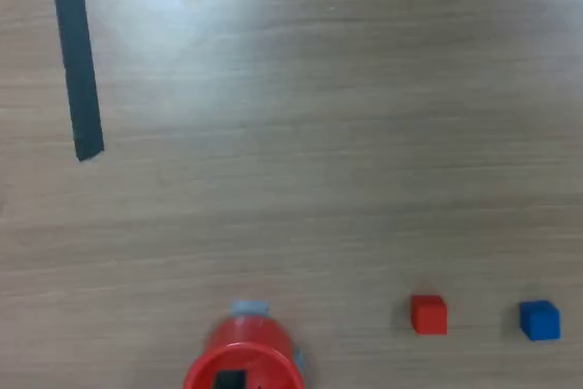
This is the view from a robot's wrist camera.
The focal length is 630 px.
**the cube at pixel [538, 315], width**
Around 3.2 cm.

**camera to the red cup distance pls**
Around 48.9 cm.

